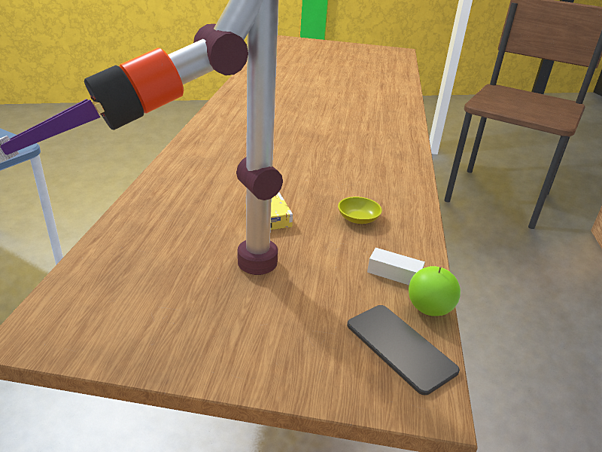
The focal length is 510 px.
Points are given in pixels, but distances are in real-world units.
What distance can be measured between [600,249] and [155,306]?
1991 millimetres

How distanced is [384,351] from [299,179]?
53.0 centimetres

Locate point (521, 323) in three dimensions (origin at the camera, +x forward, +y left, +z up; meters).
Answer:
(1.715, -0.737, -0.326)

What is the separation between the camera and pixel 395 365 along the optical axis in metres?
0.696

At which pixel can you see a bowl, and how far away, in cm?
(360, 209), 104.7 cm

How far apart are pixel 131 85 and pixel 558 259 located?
6.317 feet

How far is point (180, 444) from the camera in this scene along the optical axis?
1266mm

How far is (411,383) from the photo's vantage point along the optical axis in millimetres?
675

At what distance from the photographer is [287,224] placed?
38.46 inches

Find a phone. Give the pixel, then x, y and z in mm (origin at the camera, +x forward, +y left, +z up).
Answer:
(403, 349), at (722, -145, -174)

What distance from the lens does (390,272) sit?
86.0 cm

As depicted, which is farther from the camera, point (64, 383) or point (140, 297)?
point (140, 297)

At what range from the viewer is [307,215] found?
102.6 centimetres

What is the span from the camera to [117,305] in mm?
773

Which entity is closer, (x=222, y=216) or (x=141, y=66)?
(x=141, y=66)

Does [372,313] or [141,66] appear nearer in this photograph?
[141,66]

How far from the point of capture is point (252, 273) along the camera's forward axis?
2.785 ft

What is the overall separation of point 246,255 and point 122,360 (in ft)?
0.832

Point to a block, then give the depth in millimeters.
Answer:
(393,266), 852 millimeters

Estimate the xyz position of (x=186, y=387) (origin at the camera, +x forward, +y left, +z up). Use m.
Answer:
(0.654, 0.146, -0.206)
